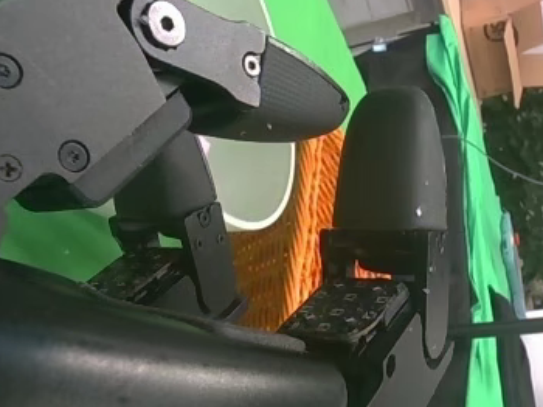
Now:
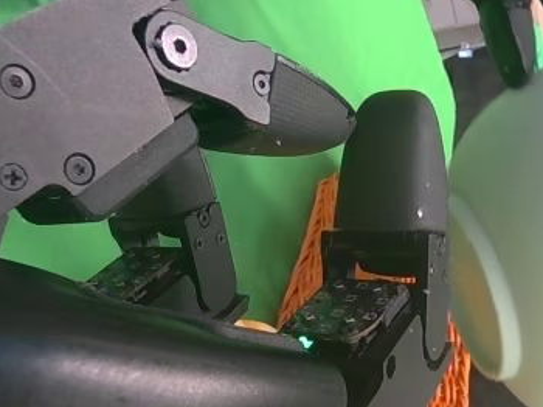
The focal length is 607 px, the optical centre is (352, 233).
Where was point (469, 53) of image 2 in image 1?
[383, 47]
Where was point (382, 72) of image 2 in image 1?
hidden
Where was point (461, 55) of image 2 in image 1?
[375, 49]
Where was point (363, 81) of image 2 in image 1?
hidden
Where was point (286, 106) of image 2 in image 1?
moved
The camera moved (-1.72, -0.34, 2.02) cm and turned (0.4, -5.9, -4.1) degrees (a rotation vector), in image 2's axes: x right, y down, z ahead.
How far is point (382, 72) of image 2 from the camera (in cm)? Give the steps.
In image 1: hidden, so can't triangulate
Estimated depth ≈ 61.6 cm
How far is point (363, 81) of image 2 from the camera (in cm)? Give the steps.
In image 1: hidden, so can't triangulate
Estimated depth ≈ 56.3 cm
